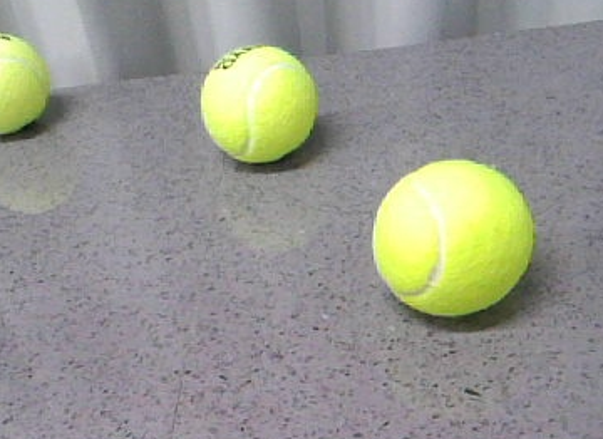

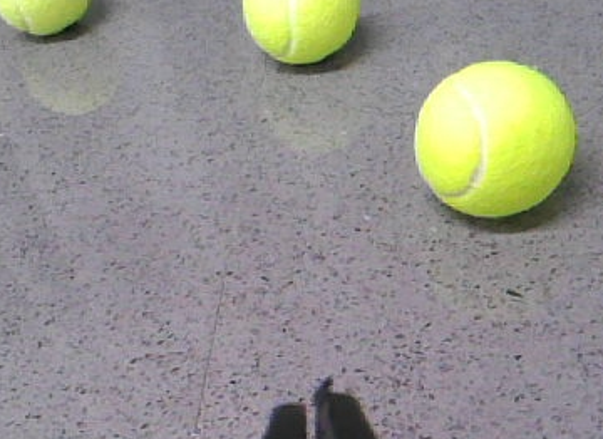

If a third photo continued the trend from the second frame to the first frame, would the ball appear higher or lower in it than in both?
lower
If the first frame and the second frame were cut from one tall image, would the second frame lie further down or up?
down
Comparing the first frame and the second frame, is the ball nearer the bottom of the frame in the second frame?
no
